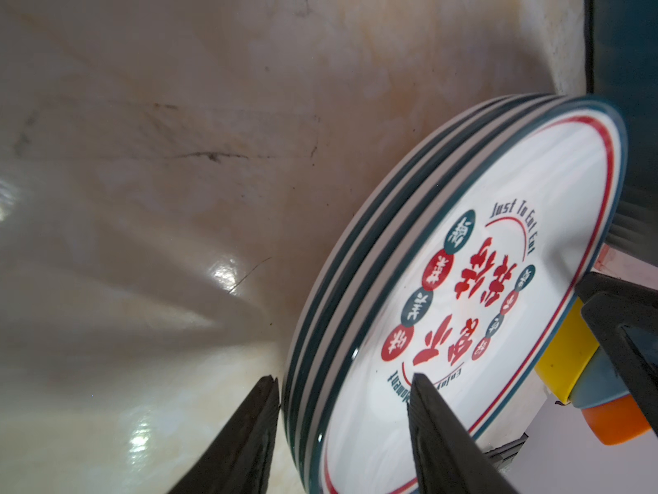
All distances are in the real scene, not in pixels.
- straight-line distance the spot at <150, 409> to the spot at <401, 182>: 0.109 m
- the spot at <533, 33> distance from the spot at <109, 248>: 0.182 m
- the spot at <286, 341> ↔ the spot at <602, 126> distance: 0.147 m
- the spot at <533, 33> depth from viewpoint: 0.119 m
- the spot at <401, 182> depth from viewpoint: 0.074 m
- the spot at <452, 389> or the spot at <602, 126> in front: the spot at <602, 126>
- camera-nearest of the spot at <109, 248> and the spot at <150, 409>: the spot at <109, 248>
